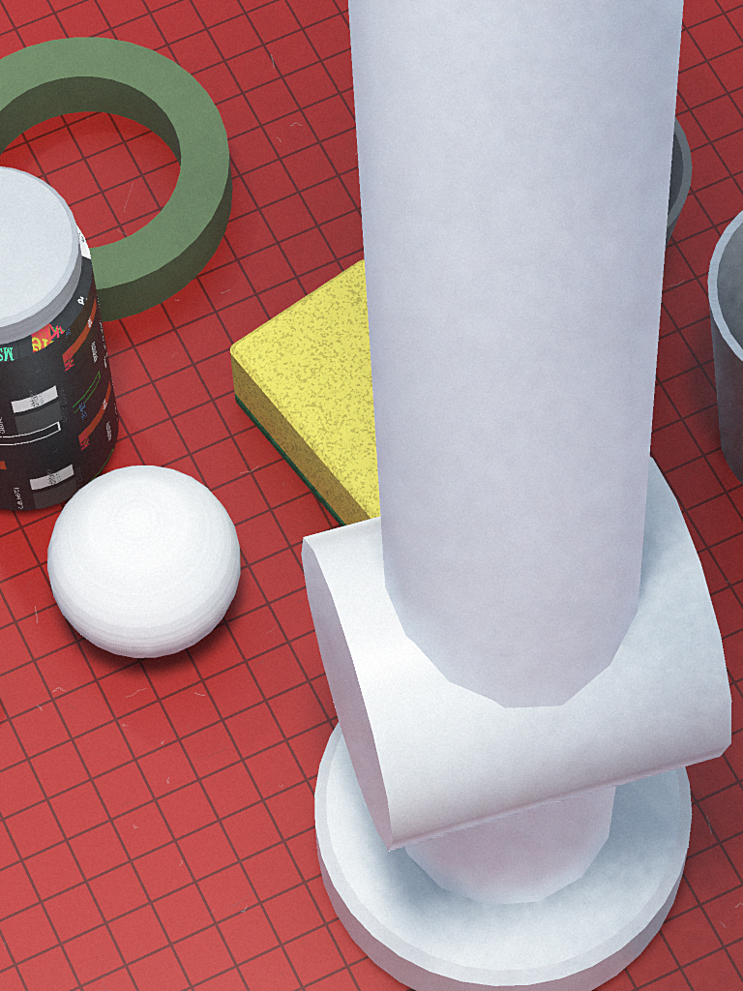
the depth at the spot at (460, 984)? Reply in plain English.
Close to 1061 mm.
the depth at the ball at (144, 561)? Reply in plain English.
Close to 1091 mm.
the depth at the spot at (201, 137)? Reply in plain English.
Close to 1213 mm.
